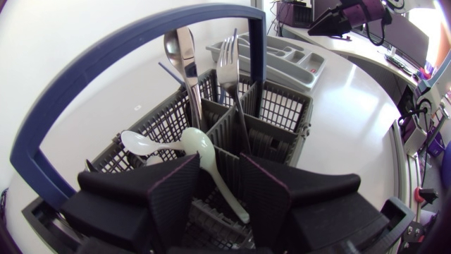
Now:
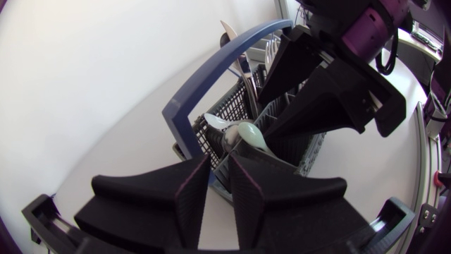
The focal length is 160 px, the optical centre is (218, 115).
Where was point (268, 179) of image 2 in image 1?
on the gripper
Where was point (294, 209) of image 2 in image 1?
on the gripper
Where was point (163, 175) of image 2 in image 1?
on the gripper
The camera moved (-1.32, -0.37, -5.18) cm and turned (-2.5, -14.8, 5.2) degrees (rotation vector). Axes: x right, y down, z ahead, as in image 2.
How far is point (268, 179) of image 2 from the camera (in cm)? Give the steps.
Match in image 1: it moves with the camera, so can't triangulate
Depth by eye ≈ 5.4 cm
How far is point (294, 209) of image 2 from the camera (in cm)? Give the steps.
Match in image 1: it moves with the camera, so can't triangulate
Depth by eye ≈ 3.5 cm
